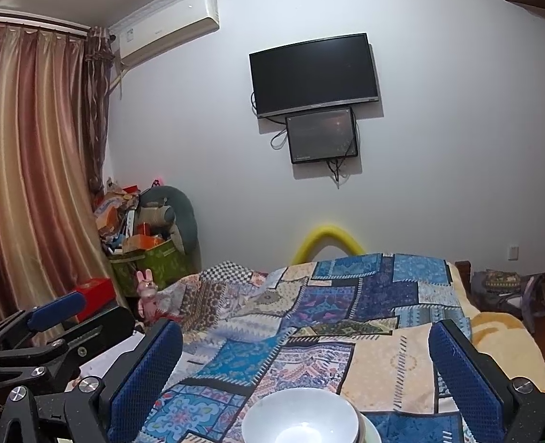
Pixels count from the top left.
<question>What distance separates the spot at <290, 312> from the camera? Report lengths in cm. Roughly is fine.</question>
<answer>around 89 centimeters</answer>
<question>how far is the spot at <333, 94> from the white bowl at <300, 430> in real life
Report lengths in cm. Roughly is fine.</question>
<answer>around 162 centimeters</answer>
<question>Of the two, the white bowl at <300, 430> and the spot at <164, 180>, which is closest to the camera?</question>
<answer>the white bowl at <300, 430></answer>
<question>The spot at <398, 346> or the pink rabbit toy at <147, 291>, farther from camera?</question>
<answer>the pink rabbit toy at <147, 291></answer>
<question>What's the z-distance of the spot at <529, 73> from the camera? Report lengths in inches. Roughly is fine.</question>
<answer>around 46 inches</answer>
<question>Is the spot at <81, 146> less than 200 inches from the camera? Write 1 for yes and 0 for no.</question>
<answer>1</answer>
